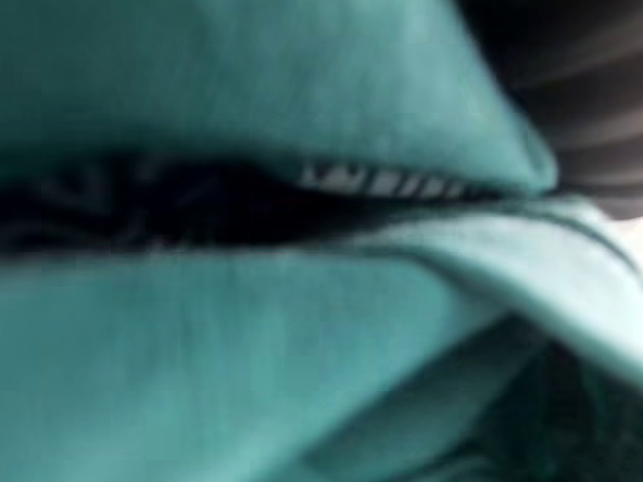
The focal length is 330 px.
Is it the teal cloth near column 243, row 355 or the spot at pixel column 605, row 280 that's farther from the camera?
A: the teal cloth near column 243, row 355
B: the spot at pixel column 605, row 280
B

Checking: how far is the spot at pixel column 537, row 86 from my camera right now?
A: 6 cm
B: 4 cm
A

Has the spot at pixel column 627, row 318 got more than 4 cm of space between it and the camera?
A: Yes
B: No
A

